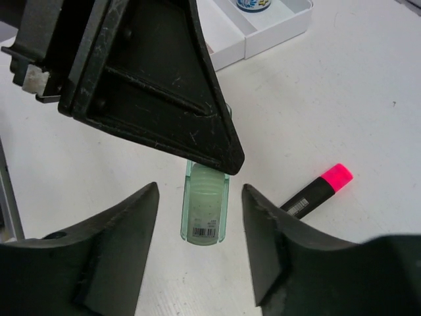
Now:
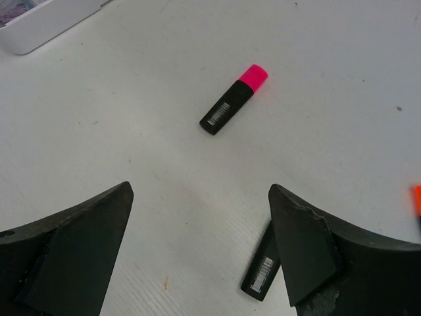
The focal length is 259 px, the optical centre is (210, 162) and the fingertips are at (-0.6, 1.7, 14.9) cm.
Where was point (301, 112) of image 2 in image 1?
[383, 223]
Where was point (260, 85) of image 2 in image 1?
[342, 186]
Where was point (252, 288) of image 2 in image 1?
out of view
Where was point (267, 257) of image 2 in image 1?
out of view
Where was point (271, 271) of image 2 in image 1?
out of view
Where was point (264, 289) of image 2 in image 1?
out of view
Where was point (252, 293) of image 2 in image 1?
out of view
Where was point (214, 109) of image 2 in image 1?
[292, 202]
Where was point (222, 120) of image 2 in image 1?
[298, 215]
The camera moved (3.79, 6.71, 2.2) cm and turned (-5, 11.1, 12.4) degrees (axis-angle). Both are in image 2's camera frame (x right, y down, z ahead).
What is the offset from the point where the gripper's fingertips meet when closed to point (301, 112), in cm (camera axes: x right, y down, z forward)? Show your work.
In image 1: (383, 223)
Lens distortion: small
Without the rotation = (383, 223) rotated by (5, -11.1, -12.4) degrees = (322, 166)
Disparity in y = 166 - 112 = 54 px
Pixels from centre = 166 - 162 = 4 px
Depth = (focal length * move down - pixels from centre * move ahead) / disparity = (259 * 6.71 - 4 * 2.2) / 54 = (1737.89 - 8.8) / 54 = 1729.09 / 54 = 32.0 cm
Right of the camera = (x - centre x) * depth / focal length = (301 - 210) * 32.0 / 259 = 11.2 cm
Down from the camera = (y - centre y) * depth / focal length = (112 - 162) * 32.0 / 259 = -6.2 cm
From the fingertips = (right, down, depth) - fingertips = (11.2, -6.2, 32.0) - (-0.6, 1.7, 14.9) = (11.8, -7.9, 17.1) cm
Between the fingers? no
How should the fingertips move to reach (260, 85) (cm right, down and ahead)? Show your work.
In image 1: (342, 186)
Lens distortion: small
Without the rotation = (342, 186) rotated by (5, -11.1, -12.4) degrees = (284, 141)
Disparity in y = 141 - 85 = 56 px
Pixels from centre = 141 - 162 = -21 px
Depth = (focal length * move down - pixels from centre * move ahead) / disparity = (259 * 6.71 - (-21) * 2.2) / 56 = (1737.89 - (-46.2)) / 56 = 1784.09 / 56 = 31.9 cm
Right of the camera = (x - centre x) * depth / focal length = (260 - 210) * 31.9 / 259 = 6.2 cm
Down from the camera = (y - centre y) * depth / focal length = (85 - 162) * 31.9 / 259 = -9.5 cm
From the fingertips = (right, down, depth) - fingertips = (6.2, -9.5, 31.9) - (-0.6, 1.7, 14.9) = (6.8, -11.2, 17.0) cm
Between the fingers? no
